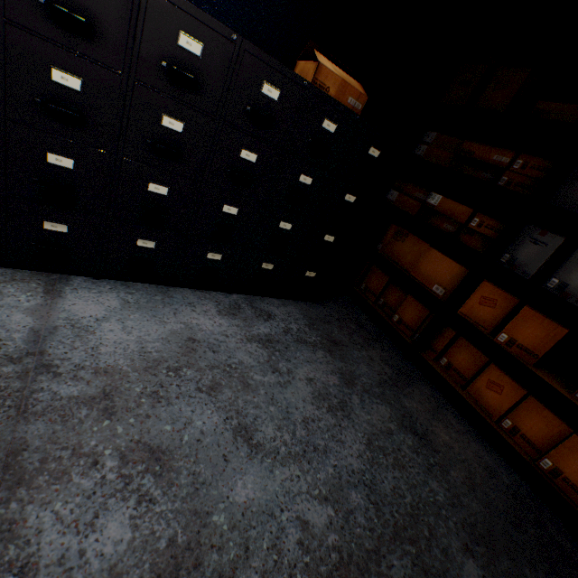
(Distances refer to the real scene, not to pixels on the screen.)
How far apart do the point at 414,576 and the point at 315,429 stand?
0.58 meters

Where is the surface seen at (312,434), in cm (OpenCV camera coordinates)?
(11, 67, 133)

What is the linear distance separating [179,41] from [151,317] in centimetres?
125

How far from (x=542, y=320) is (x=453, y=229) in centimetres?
85

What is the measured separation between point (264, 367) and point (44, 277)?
1.20 metres

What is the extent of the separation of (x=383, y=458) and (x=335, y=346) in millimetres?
788

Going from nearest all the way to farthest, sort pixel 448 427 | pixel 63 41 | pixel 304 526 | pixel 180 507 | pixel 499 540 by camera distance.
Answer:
pixel 180 507
pixel 304 526
pixel 63 41
pixel 499 540
pixel 448 427

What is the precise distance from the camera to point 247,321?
1.85 meters

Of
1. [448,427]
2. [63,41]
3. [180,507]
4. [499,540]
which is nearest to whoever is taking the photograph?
[180,507]

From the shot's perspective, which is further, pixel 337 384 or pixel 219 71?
pixel 337 384

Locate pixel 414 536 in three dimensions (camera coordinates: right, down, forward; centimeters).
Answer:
(49, 96, 112)

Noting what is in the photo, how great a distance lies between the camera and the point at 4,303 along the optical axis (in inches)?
48.5

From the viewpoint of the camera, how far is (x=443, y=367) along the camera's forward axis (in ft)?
7.18

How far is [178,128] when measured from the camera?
1.36 m

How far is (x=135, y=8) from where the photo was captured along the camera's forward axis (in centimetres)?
109

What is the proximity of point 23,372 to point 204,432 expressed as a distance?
68cm

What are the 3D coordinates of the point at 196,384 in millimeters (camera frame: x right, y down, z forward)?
(-415, 427, 1296)

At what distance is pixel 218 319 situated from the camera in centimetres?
175

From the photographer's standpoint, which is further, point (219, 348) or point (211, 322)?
point (211, 322)

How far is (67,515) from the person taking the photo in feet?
2.55

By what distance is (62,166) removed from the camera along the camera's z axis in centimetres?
127

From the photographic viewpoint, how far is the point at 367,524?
1.09 meters
